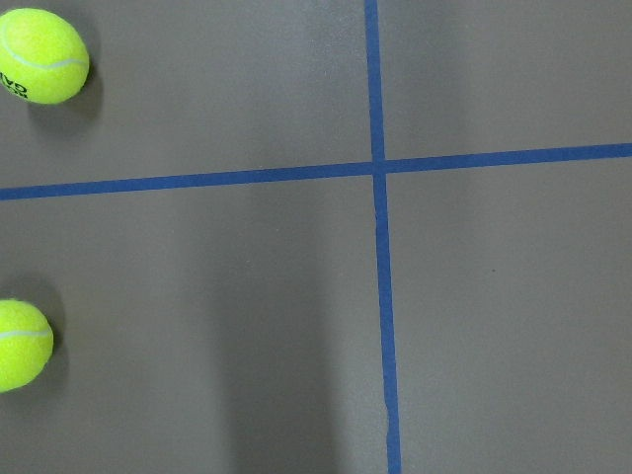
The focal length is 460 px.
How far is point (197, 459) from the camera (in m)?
0.368
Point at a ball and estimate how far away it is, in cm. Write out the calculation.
Position in the image: (25, 328)
Opposite edges: (26, 303), (26, 383)
Apparent size = 383 - 303 = 80 px
Real size ≈ 6.0 cm
Distance = focal length * real size / apparent size = 460 * 6.0 / 80 = 34.5 cm
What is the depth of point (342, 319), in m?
0.358
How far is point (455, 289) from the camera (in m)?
0.349
